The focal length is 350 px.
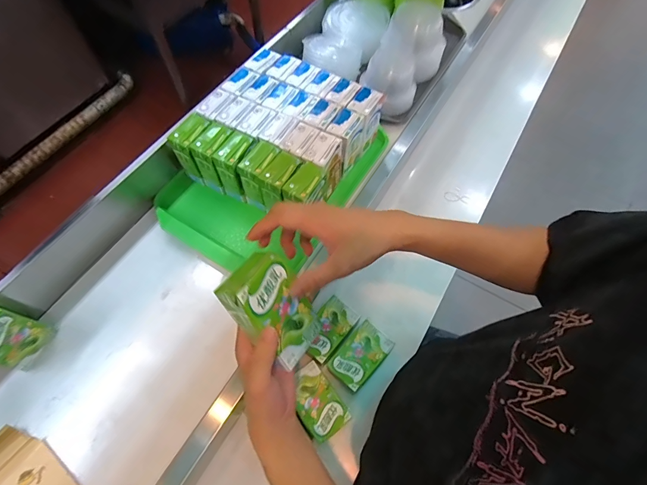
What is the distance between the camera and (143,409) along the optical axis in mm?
496

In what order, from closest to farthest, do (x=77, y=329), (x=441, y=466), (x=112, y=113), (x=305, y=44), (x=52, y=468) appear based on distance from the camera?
(x=441, y=466)
(x=52, y=468)
(x=77, y=329)
(x=305, y=44)
(x=112, y=113)

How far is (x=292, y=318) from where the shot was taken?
36.5 cm

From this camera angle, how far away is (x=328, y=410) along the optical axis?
559 mm

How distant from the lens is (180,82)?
1767 mm

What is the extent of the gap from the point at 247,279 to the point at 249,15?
2219 millimetres

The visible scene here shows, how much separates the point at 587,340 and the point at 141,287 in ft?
1.856

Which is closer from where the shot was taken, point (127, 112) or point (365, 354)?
point (365, 354)

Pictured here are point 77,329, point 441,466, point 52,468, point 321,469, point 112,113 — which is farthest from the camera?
point 112,113

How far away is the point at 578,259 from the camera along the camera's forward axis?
0.328 meters

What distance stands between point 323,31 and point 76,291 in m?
0.711

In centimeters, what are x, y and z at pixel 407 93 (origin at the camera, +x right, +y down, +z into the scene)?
(17.3, -30.7, 72.0)

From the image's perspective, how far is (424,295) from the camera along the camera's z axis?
2.239 feet

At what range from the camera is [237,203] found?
2.162 feet

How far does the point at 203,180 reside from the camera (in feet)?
2.099

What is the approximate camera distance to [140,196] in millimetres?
638

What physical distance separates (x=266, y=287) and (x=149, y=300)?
30.4 centimetres

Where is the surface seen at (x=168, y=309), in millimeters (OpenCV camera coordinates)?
(-241, 105, 551)

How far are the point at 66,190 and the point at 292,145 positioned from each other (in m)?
1.625

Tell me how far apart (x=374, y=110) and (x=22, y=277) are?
0.629 meters

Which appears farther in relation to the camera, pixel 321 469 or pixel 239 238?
pixel 239 238

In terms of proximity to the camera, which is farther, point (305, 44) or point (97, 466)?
point (305, 44)

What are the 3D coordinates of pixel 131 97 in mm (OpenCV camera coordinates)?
(-955, -724, 1767)
